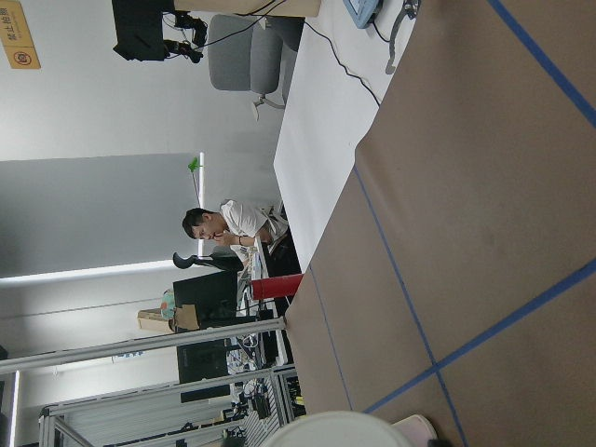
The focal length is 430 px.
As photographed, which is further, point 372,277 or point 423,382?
point 372,277

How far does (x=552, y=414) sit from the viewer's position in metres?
0.444

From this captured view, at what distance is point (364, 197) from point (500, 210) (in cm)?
34.4

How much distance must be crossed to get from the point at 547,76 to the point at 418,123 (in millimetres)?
221

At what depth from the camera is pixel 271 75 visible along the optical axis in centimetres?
263.2

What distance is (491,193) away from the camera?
19.73 inches

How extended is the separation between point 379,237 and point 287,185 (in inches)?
37.35

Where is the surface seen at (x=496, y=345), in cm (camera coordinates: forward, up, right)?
(51.5, -14.7, 23.7)

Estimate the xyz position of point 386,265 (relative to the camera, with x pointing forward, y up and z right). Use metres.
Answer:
(0.760, -0.077, 0.153)

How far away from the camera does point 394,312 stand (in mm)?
749

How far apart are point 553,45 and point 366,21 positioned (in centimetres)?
57.4

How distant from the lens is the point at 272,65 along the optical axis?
2.598 m

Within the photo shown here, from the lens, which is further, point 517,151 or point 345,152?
point 345,152

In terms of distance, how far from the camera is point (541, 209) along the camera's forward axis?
0.436m

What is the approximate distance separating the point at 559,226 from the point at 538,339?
0.409ft

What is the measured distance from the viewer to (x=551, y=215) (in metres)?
0.425

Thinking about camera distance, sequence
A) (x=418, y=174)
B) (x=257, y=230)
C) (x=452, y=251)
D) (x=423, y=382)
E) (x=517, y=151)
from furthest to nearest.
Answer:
(x=257, y=230) > (x=423, y=382) > (x=418, y=174) > (x=452, y=251) > (x=517, y=151)

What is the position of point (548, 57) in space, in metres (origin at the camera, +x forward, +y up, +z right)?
(0.411, 0.158, 0.239)

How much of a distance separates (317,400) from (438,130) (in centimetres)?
90.5

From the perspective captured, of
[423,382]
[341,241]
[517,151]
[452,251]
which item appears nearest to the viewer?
[517,151]

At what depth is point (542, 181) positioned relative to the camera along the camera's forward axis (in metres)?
0.432

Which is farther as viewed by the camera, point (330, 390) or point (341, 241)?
point (330, 390)

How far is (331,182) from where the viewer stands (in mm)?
1242
